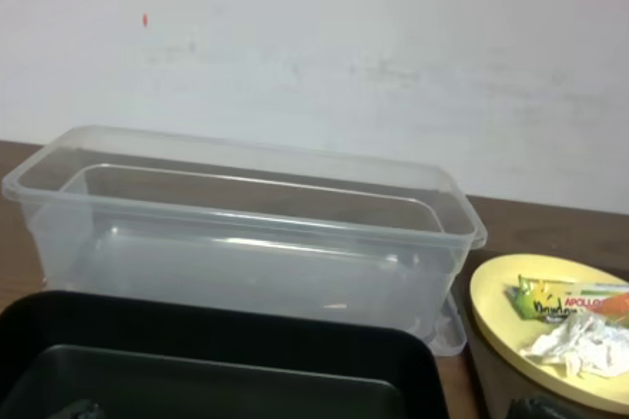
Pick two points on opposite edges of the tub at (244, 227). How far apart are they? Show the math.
Actual size ~ 29.7 cm
Edge pixels: (1, 186), (462, 264)
Apparent size = sqrt((462 - 1)**2 + (264 - 186)**2) = 468 px
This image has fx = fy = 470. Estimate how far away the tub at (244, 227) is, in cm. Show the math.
Depth = focal length * actual size / apparent size = 470 * 29.7 / 468 = 29.8 cm
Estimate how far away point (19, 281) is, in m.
0.374
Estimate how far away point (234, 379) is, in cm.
31.0
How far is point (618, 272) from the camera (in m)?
0.477
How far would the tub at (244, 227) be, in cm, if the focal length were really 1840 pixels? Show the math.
Depth = focal length * actual size / apparent size = 1840 * 29.7 / 468 = 116.8 cm
